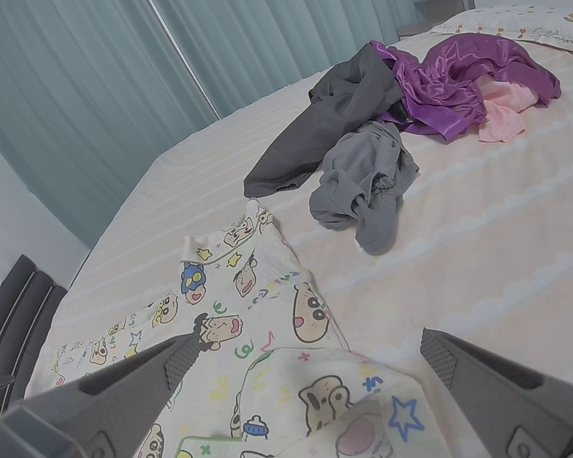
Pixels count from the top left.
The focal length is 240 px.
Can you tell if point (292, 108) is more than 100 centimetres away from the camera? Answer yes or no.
No.

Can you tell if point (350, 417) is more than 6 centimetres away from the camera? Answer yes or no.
Yes.

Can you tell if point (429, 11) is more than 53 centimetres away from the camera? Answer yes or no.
Yes.

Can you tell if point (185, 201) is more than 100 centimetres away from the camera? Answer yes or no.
No.

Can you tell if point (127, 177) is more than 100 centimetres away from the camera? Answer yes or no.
Yes.

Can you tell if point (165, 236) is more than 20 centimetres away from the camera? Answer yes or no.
Yes.

